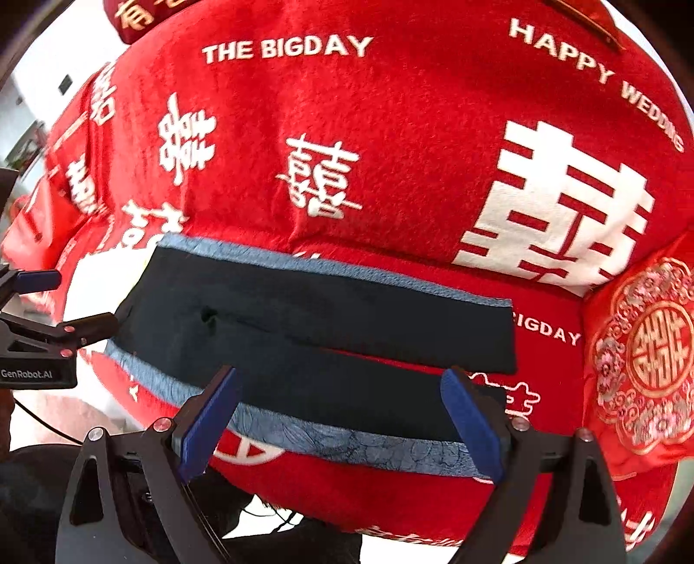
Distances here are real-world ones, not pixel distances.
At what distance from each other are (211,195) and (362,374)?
0.451m

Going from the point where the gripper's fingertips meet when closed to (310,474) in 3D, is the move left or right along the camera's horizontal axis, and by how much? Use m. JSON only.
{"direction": "left", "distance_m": 0.045}

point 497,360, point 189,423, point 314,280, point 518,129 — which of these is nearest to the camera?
point 189,423

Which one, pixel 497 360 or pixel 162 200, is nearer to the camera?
pixel 497 360

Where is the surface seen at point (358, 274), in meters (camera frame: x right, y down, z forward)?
(0.027, -0.038, 0.439)

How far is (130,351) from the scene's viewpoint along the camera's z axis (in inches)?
15.34

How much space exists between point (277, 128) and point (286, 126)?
0.068 ft

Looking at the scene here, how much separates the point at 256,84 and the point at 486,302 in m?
0.519

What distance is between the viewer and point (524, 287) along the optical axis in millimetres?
406

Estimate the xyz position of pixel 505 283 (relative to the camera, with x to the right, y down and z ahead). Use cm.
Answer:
(29.4, -2.6, 41.3)

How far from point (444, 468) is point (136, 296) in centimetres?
65.0

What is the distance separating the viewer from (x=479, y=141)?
276mm

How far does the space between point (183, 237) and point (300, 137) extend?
14.37 inches

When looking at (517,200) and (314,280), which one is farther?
(314,280)

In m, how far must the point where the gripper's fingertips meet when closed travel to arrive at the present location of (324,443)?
0.245

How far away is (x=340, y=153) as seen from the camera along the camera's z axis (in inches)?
13.88

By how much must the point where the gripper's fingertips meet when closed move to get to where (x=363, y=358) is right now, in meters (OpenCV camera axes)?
(0.029, 0.048, 0.239)

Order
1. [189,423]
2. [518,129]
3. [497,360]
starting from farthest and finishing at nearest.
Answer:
[497,360] > [518,129] > [189,423]

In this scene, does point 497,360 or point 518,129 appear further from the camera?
point 497,360

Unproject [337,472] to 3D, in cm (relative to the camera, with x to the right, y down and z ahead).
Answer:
(-0.6, 23.9, 30.9)

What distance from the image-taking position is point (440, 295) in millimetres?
404

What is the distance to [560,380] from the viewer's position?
1.035ft

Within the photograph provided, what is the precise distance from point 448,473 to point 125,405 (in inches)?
24.30

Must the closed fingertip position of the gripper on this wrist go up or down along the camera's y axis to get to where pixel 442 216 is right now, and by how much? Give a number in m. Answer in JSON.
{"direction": "up", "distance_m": 0.157}

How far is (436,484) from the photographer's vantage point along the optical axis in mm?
280

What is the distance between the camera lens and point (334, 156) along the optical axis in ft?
1.178

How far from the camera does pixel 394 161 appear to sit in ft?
1.090
